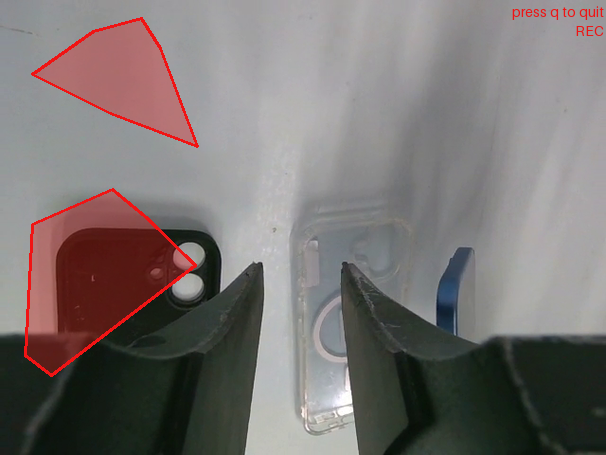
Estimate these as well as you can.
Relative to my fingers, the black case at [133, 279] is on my left.
